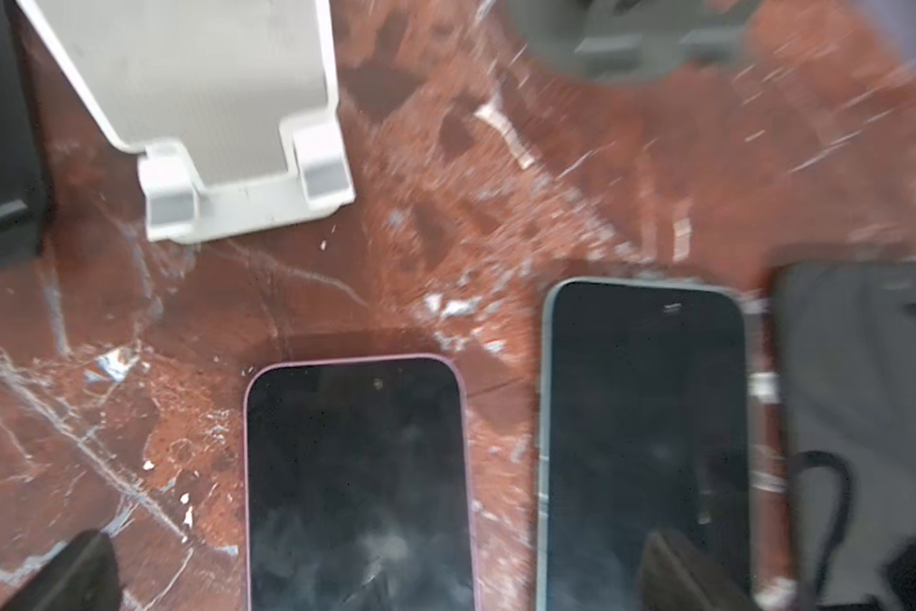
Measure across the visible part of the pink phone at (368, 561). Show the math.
Real size ≈ 7.0 cm
Edges: (248, 565), (472, 559)
Apparent size = √((472 − 248)² + (565 − 559)²) = 224 px
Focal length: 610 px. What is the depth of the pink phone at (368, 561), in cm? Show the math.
Depth = focal length × real size ÷ apparent size = 610 × 7.0 ÷ 224 = 19.1 cm
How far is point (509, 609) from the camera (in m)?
0.199
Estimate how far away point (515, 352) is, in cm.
21.2
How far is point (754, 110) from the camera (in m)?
0.230
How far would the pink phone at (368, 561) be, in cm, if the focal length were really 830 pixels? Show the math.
Depth = focal length × real size ÷ apparent size = 830 × 7.0 ÷ 224 = 25.9 cm
